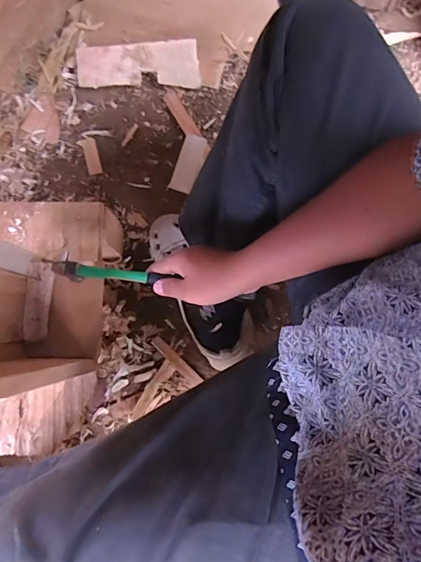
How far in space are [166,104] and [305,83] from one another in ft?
1.500

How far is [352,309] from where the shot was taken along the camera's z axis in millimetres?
340

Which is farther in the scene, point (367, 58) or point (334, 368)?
point (367, 58)

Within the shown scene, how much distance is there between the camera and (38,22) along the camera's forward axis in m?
0.810

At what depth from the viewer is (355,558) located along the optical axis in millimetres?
201

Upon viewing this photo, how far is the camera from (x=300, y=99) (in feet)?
1.352

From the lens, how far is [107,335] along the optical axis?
0.727 m

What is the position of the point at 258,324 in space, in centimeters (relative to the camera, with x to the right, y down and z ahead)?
(8.8, 7.7, 73.7)

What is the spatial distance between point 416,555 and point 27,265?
1.793 feet

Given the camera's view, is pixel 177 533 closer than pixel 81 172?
Yes

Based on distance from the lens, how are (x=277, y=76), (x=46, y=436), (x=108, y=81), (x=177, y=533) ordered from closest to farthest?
1. (x=177, y=533)
2. (x=277, y=76)
3. (x=46, y=436)
4. (x=108, y=81)

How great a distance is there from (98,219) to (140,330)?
0.668 ft

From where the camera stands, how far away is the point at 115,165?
795mm

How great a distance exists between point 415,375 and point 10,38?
89.8 cm

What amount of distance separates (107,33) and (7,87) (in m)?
0.222

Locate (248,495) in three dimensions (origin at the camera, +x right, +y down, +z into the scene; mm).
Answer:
(35, 193, 376)

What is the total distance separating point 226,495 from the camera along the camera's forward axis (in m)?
0.378

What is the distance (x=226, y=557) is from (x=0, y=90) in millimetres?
853

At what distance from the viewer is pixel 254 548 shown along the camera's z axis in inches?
14.32

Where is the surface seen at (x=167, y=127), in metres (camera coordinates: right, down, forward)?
(-0.084, -0.303, 0.796)

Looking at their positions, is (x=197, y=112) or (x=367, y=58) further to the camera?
(x=197, y=112)

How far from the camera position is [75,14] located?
0.827 metres

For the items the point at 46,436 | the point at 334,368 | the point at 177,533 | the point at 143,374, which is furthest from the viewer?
the point at 143,374
